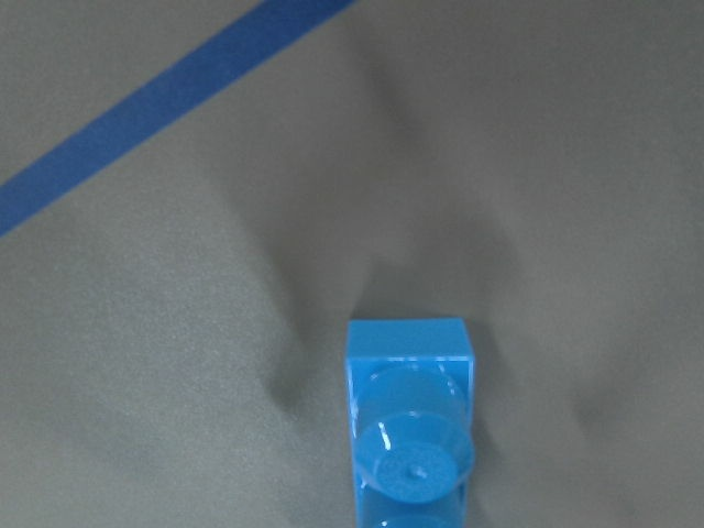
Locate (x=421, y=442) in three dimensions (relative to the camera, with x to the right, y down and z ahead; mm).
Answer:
(15, 38, 111)

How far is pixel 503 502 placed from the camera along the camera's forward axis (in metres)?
0.175

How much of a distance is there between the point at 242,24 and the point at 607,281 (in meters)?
0.112

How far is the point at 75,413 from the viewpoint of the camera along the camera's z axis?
0.545ft

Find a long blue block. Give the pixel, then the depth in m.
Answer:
(410, 427), 0.112 m

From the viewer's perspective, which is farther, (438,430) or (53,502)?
(53,502)

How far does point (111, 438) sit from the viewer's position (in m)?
0.170

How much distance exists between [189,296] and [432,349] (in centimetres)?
6.9

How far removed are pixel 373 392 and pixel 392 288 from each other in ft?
0.099

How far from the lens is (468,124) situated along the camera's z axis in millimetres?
121

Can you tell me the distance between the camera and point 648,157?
0.122m

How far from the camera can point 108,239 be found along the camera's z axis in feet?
0.452

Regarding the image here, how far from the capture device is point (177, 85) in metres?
0.120

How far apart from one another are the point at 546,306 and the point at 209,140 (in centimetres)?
9.9

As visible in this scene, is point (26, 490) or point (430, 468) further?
point (26, 490)

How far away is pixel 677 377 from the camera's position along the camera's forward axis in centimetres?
14.9

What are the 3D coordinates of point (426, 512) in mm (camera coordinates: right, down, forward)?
(17, 58, 121)

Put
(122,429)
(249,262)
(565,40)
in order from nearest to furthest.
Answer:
(565,40) → (249,262) → (122,429)
